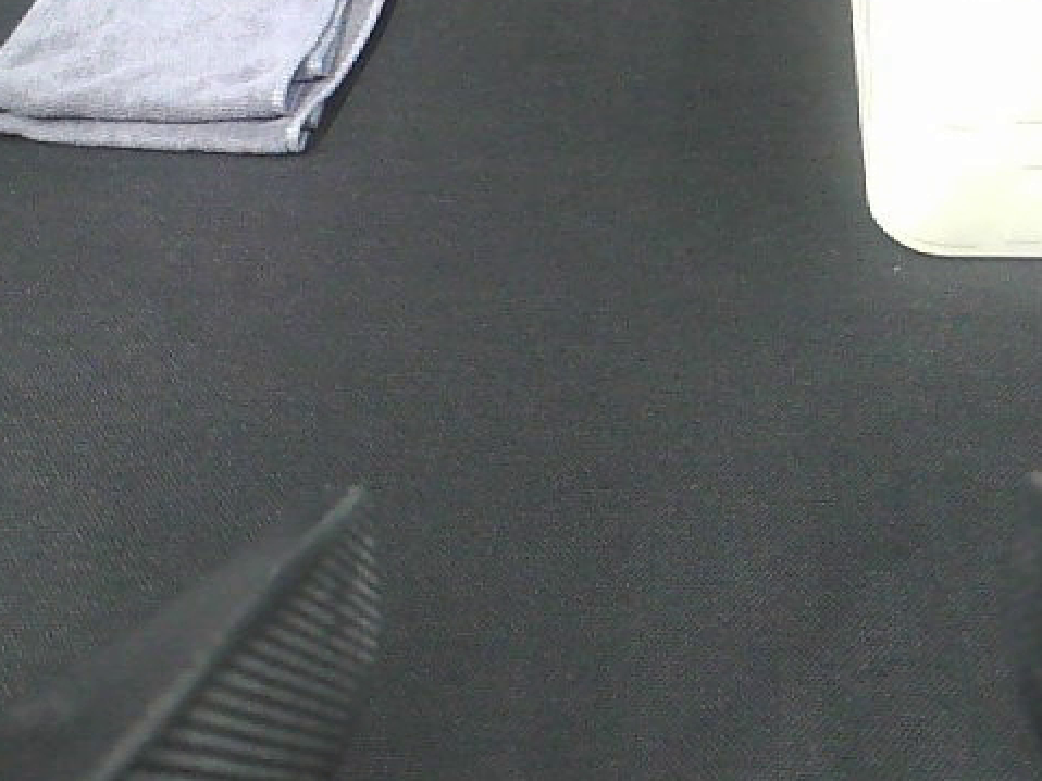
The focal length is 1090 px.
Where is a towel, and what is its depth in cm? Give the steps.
Location: (194, 22)
Edge pixels: (14, 32), (368, 32)
Span in the image = 368 − 14 = 354 px
True span ≈ 17.3 cm
Distance = focal length × true span ÷ span in the image = 1090 × 17.3 ÷ 354 = 53.3 cm
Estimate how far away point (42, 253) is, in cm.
47.9
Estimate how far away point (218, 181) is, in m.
0.50
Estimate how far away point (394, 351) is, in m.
0.44
